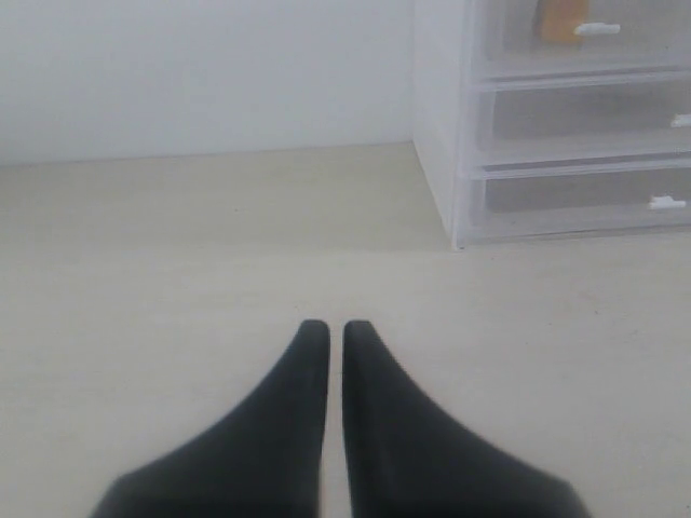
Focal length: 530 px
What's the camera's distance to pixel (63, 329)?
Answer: about 16.5 inches
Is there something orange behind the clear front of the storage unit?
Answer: Yes, there is.
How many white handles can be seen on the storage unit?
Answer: Three
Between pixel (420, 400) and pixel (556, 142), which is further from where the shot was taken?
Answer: pixel (556, 142)
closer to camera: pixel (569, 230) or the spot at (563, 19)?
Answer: the spot at (563, 19)
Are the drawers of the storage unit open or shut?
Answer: They look shut.
